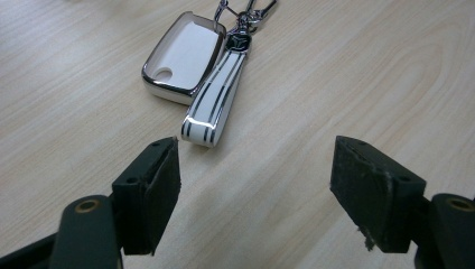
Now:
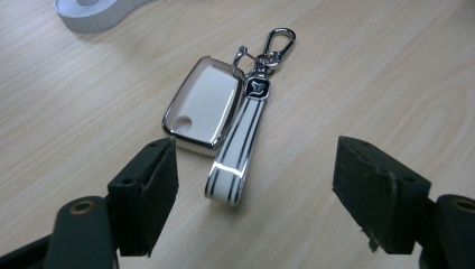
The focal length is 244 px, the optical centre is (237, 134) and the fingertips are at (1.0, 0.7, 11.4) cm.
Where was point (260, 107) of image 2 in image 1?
[240, 60]
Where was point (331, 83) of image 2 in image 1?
[312, 40]
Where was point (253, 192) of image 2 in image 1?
[232, 138]
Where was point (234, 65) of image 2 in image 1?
[215, 20]
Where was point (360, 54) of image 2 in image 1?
[342, 14]
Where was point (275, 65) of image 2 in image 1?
[257, 23]
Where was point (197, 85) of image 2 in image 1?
[179, 40]
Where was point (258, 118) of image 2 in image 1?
[236, 71]
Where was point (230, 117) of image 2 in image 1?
[208, 68]
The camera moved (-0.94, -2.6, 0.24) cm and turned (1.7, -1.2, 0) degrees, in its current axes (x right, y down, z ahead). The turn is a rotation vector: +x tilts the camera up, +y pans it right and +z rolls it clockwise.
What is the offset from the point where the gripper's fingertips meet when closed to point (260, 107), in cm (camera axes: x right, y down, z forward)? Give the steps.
Match in image 1: (240, 60)
Lens distortion: small
Without the rotation = (240, 60) rotated by (-1.7, 1.2, 0) degrees = (245, 68)
Disparity in y = 68 - 107 = -39 px
Pixels from centre = 68 - 134 = -66 px
Depth = (focal length · move down - pixels from centre · move ahead) / disparity = (244 · (-2.6) - (-66) · 0.24) / (-39) = (-634.4 - (-15.84)) / (-39) = -618.56 / (-39) = 15.9 cm
Right of the camera = (x - centre x) · depth / focal length = (260 - 237) · 15.9 / 244 = 1.5 cm
Down from the camera = (y - centre y) · depth / focal length = (107 - 134) · 15.9 / 244 = -1.8 cm
From the fingertips = (right, down, depth) - fingertips = (1.5, -1.8, 15.9) - (1.0, 0.7, 11.4) = (0.5, -2.5, 4.5) cm
Is that point where the fingertips would close? no
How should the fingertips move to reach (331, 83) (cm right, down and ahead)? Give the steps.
Match in image 1: (312, 40)
Lens distortion: small
Without the rotation = (312, 40) rotated by (-1.7, 1.2, 0) degrees = (317, 48)
Disparity in y = 48 - 83 = -35 px
Pixels from centre = 48 - 134 = -86 px
Depth = (focal length · move down - pixels from centre · move ahead) / disparity = (244 · (-2.6) - (-86) · 0.24) / (-35) = (-634.4 - (-20.64)) / (-35) = -613.76 / (-35) = 17.5 cm
Right of the camera = (x - centre x) · depth / focal length = (331 - 237) · 17.5 / 244 = 6.7 cm
Down from the camera = (y - centre y) · depth / focal length = (83 - 134) · 17.5 / 244 = -3.7 cm
From the fingertips = (right, down, depth) - fingertips = (6.7, -3.7, 17.5) - (1.0, 0.7, 11.4) = (5.7, -4.4, 6.1) cm
Is that point where the fingertips would close? no
